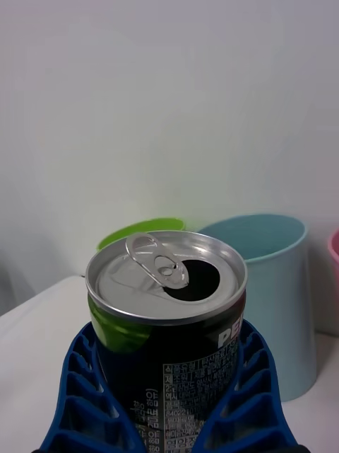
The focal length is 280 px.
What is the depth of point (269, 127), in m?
0.391
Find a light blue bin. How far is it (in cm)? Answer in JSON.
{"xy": [275, 257], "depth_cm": 30.9}
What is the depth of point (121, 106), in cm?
54.4
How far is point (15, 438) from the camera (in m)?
0.433
